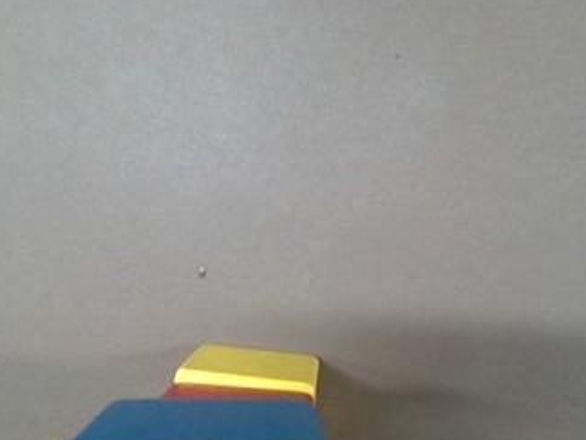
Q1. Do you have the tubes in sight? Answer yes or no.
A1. No

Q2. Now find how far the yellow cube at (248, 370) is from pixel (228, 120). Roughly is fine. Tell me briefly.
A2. Around 4 inches.

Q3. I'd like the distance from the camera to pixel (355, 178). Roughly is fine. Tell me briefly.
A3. About 11 inches from the camera.

